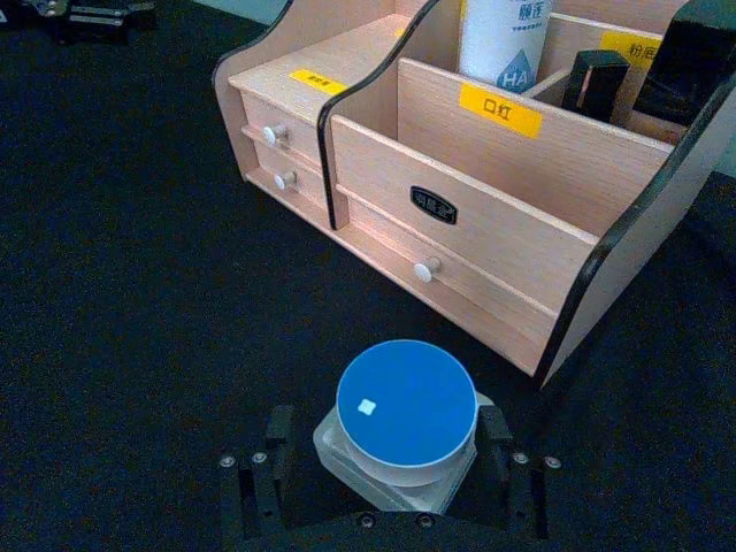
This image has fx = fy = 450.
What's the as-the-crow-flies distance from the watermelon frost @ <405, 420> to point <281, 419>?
About 45 mm

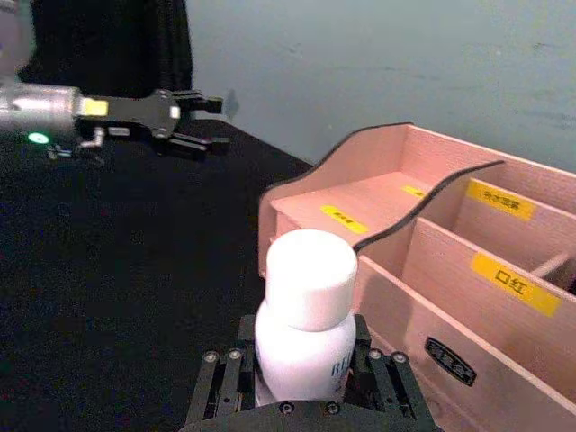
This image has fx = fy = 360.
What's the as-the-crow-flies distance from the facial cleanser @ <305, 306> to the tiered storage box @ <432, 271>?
About 177 mm

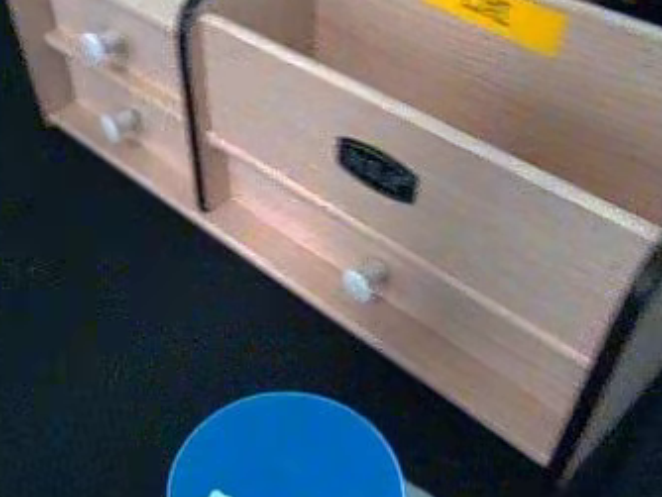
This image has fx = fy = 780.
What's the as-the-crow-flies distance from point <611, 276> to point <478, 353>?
About 72 mm

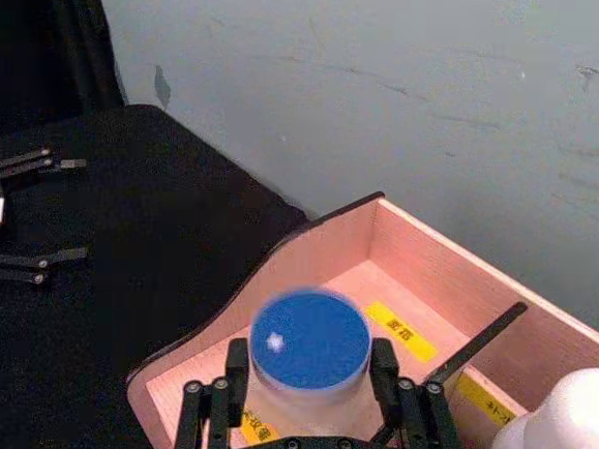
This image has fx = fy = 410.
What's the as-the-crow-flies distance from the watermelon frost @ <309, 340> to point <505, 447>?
About 71 mm

